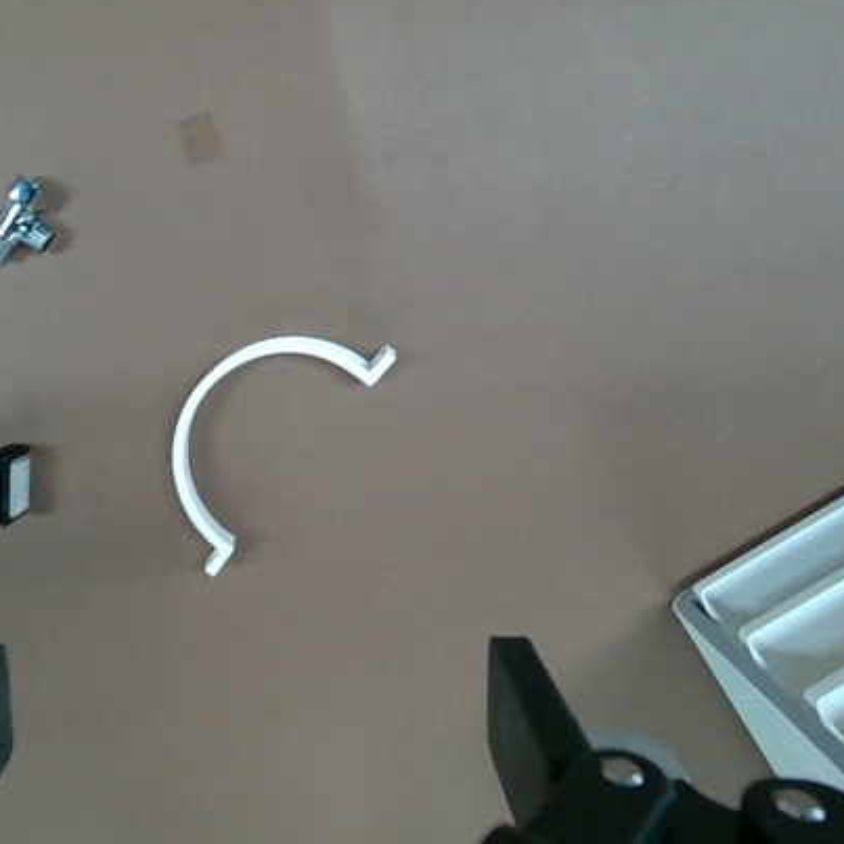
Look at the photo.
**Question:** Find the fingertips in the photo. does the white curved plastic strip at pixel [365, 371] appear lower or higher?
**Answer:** The white curved plastic strip at pixel [365, 371] is higher in the photo.

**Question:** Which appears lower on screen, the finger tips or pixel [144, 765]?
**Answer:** In the photo, pixel [144, 765] appears lower than the finger tips.

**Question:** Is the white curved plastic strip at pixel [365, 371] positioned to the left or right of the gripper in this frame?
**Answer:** Right, I think.

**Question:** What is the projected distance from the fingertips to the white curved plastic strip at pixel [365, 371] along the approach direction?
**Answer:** Estimated 38.2 centimetres.

